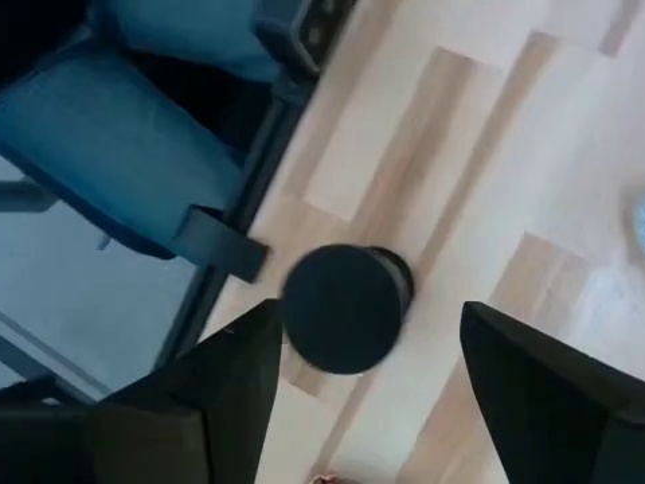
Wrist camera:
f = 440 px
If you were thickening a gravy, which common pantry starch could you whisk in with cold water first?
Cornstarch

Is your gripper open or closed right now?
Your gripper is open, with a gap between its two fingers.

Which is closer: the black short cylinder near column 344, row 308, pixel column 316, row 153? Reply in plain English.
The black short cylinder near column 344, row 308 is closest.

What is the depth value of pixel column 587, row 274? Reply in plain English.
It's roughly 22.1 cm from the lens.

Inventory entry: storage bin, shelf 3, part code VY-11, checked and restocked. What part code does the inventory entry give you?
VY-11

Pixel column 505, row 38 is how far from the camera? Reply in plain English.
About 23.3 cm.

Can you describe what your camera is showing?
A round black object stands on a striped light wood surface near your dark gripper fingers, with someone's blue-clad legs and a black frame at the upper left.

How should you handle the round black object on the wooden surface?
Grip it gently around its sides and keep it upright, in case there is something inside.

